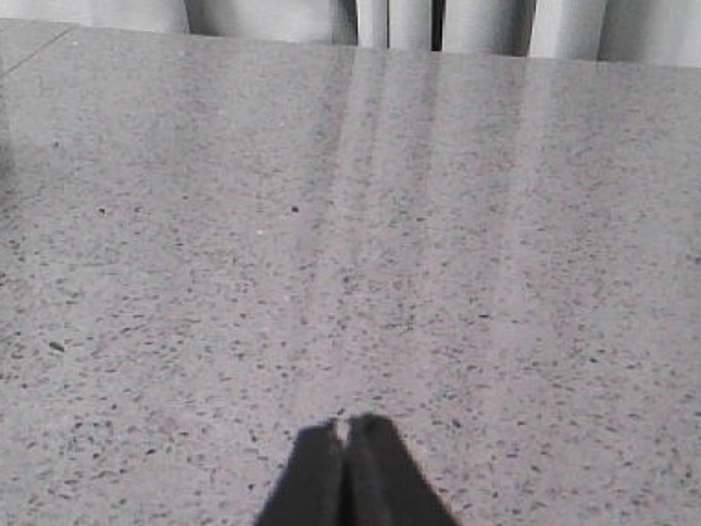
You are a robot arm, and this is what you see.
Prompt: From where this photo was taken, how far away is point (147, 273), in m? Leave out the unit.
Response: 0.316

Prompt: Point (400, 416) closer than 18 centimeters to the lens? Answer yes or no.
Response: No.

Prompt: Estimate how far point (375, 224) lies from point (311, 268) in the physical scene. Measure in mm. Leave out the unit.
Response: 46

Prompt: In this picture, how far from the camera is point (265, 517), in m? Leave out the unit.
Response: 0.089

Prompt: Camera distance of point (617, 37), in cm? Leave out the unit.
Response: 62.1

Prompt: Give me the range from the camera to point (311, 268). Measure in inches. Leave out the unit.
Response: 12.7

